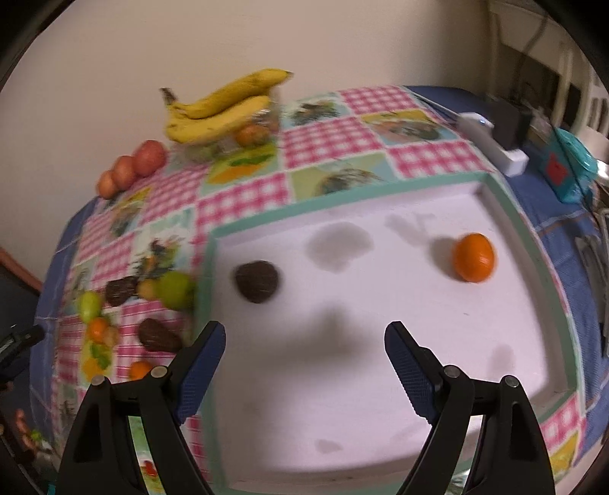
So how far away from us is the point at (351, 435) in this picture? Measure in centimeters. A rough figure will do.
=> 13 centimeters
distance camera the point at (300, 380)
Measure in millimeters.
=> 157 millimeters
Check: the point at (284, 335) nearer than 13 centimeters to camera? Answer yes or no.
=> No
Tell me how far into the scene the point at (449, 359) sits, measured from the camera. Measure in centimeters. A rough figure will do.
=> 14 centimeters
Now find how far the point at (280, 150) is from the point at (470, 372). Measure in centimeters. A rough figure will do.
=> 33 centimeters
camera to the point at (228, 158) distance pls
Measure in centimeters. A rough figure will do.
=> 32 centimeters
